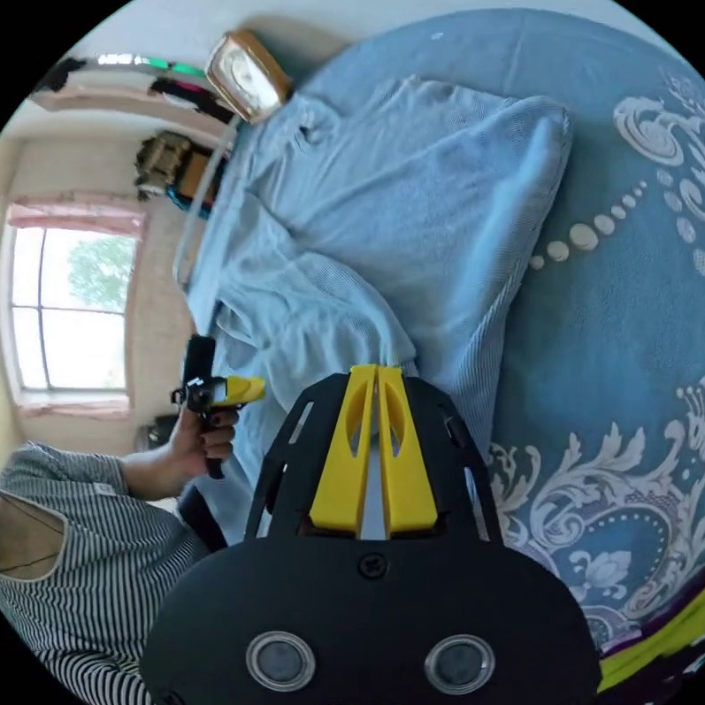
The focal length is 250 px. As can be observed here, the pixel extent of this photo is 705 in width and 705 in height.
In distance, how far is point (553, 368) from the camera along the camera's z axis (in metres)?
0.147

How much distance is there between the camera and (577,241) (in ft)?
0.442

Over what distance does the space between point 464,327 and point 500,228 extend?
0.086 meters

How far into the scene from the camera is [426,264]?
229 millimetres

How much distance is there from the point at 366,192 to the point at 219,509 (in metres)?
0.662

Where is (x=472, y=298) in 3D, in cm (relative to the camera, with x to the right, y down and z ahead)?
(9.4, -4.4, 17.8)

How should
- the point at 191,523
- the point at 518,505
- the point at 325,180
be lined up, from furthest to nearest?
the point at 191,523
the point at 325,180
the point at 518,505

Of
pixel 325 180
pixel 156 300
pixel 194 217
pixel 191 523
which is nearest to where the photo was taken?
pixel 325 180

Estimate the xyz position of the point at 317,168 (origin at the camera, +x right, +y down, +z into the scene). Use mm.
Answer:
(-73, -348, 398)

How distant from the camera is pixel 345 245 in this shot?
31.9 cm

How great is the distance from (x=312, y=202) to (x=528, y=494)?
499 millimetres

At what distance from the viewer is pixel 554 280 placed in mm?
150

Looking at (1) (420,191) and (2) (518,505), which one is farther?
(1) (420,191)

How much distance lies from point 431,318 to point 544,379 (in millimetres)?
113

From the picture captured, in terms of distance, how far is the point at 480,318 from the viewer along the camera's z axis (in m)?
0.171

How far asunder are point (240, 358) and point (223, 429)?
0.292 metres

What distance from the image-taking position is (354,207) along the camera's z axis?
0.314 meters

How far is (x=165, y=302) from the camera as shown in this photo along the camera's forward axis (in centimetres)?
307.1

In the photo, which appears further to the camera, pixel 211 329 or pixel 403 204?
pixel 211 329

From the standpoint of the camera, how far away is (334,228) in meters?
0.339

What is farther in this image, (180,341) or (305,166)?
(180,341)

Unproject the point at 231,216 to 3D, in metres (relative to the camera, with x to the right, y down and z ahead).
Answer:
(-0.458, -0.513, 0.800)

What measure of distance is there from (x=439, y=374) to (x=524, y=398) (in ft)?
0.241
